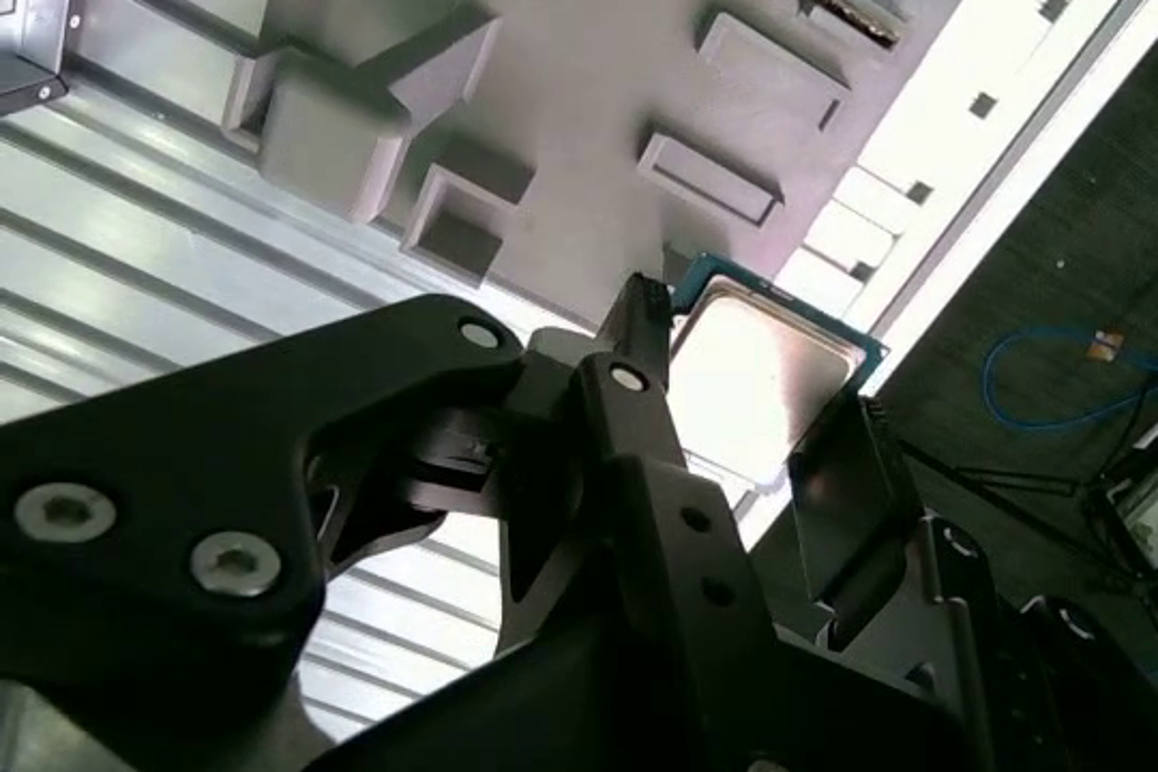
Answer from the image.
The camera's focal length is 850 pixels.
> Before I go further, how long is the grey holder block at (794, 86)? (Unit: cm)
Approx. 5.4 cm
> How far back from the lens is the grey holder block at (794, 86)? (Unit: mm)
Approx. 309 mm
